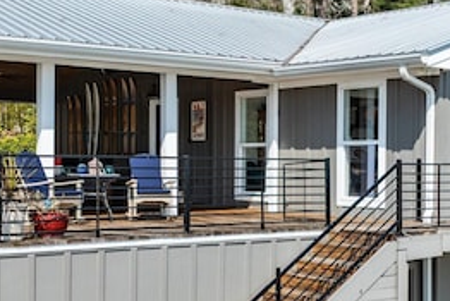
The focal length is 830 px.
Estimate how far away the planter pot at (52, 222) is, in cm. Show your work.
Endpoints: (32, 222), (68, 222)
True size ≈ 37.3 cm
Size in the image = 68 − 32 = 36 px
Distance = focal length × true size / size in the image = 830 × 37.3 / 36 = 860.0 cm
